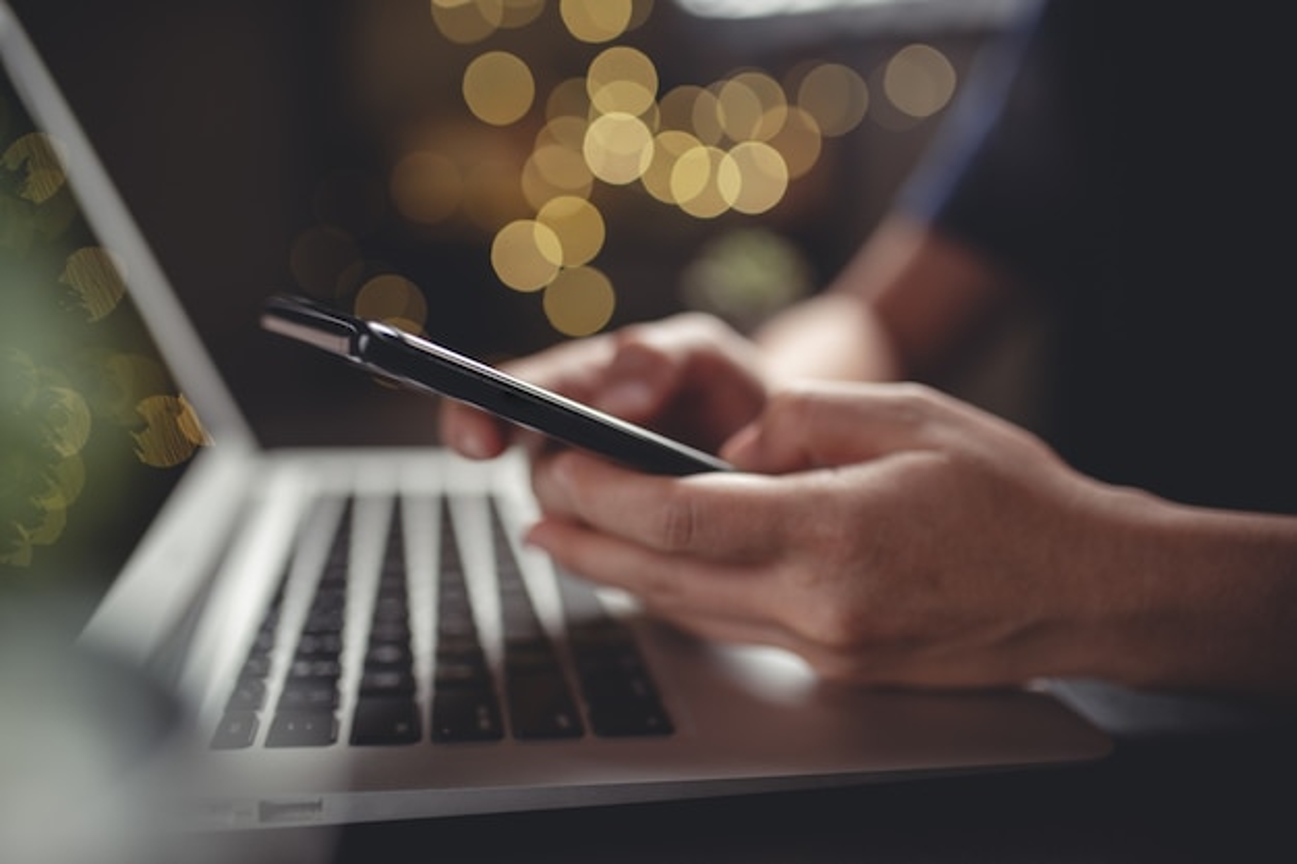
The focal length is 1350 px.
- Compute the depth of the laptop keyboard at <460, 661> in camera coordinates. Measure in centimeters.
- 36.9 centimeters.
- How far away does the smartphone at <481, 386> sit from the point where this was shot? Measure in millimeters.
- 337 millimeters.
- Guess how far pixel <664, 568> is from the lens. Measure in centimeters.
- 39.3 centimeters.
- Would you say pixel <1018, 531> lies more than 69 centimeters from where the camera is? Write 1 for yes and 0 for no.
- 0
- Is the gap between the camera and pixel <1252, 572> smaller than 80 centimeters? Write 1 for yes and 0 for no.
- 1
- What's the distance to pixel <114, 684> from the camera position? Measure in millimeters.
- 345 millimeters.
